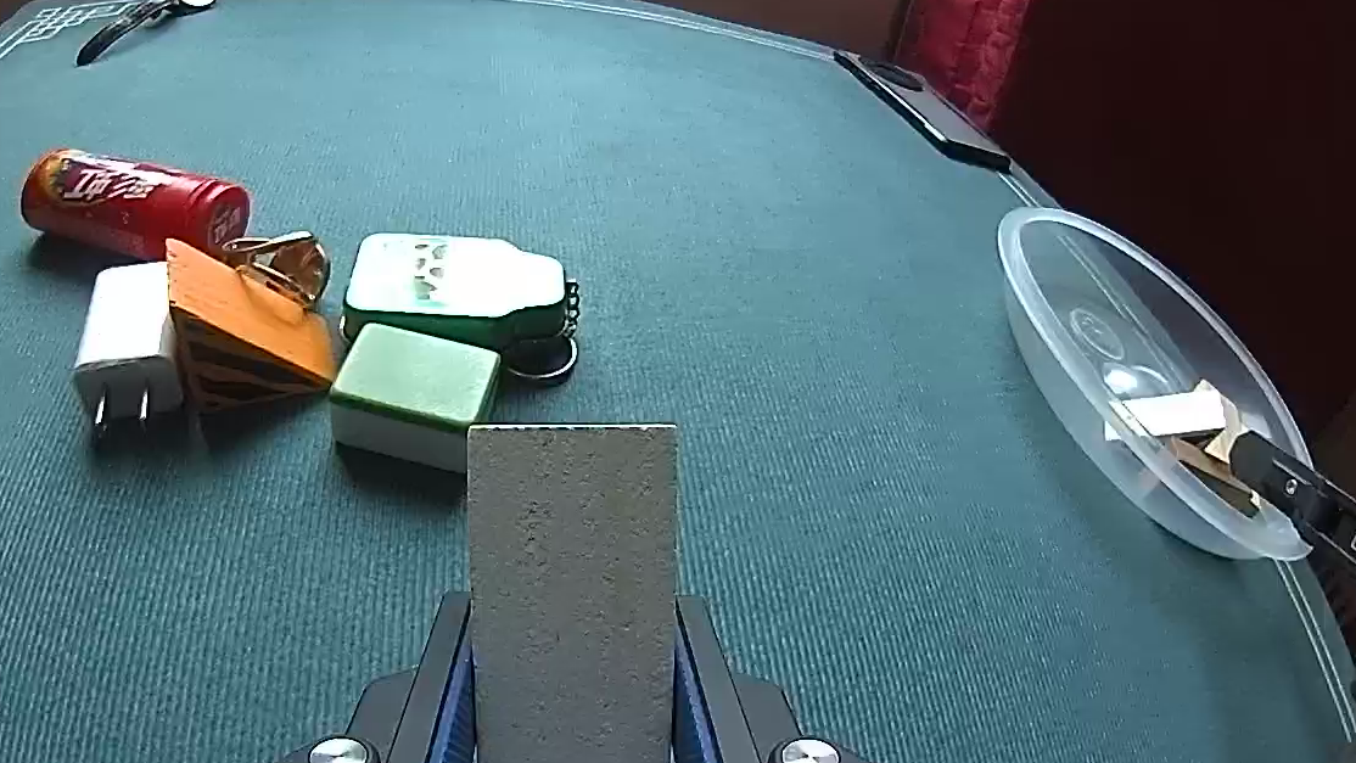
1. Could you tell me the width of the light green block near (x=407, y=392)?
Around 3.9 centimeters.
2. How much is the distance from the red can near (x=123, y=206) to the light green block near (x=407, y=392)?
Around 12.5 centimeters.
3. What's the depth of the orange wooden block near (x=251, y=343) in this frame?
Around 17.8 centimeters.
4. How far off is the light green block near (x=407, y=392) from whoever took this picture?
Around 18.2 centimeters.
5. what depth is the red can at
Around 20.8 centimeters.
